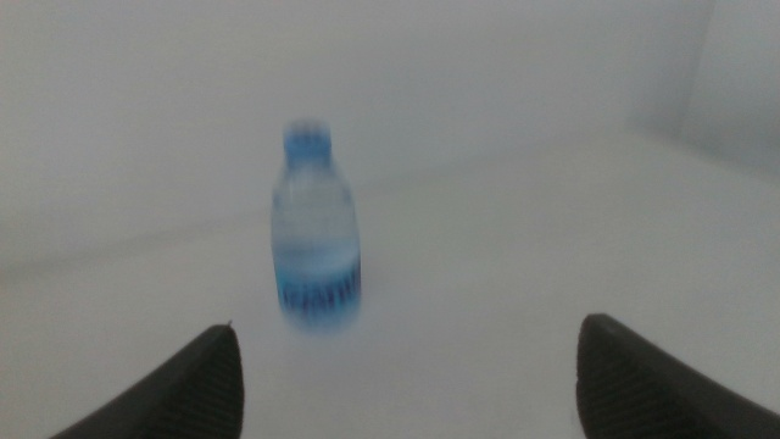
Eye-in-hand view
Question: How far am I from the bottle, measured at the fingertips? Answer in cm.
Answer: Roughly 26.6 cm.

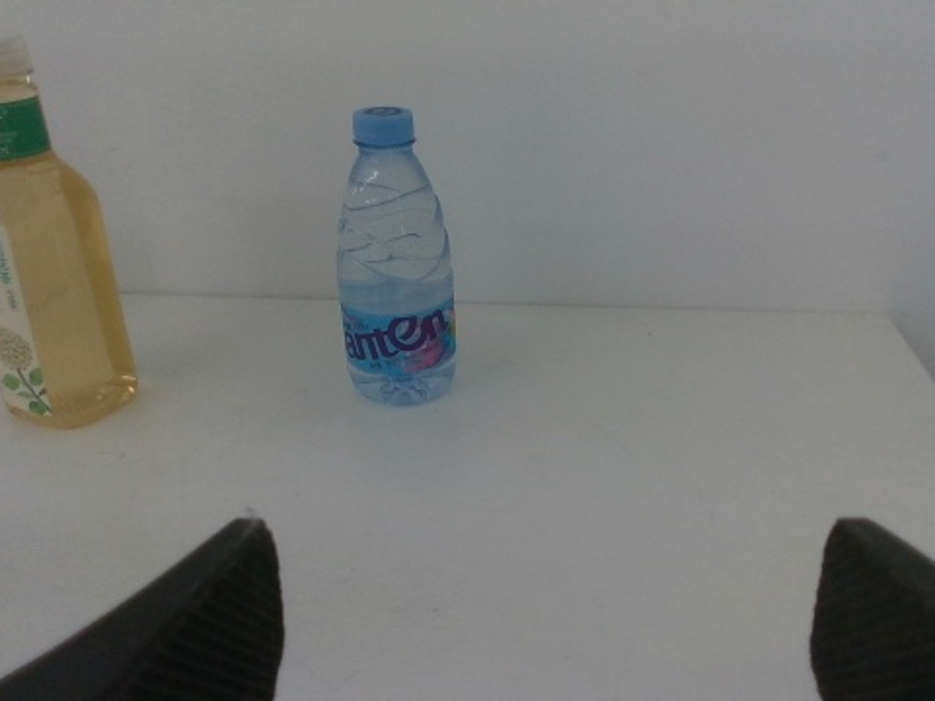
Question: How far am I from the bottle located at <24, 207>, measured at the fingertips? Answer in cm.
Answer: Roughly 41.5 cm.

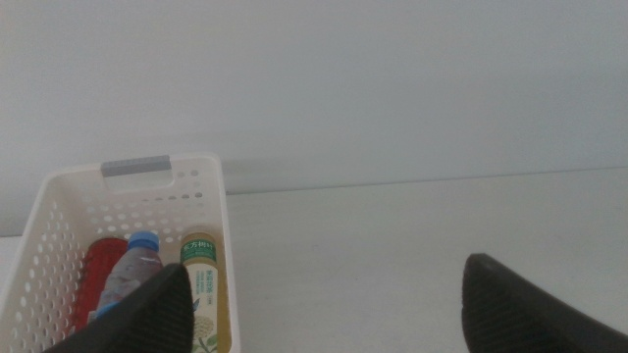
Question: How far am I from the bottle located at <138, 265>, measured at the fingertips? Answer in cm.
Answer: Roughly 37.7 cm.

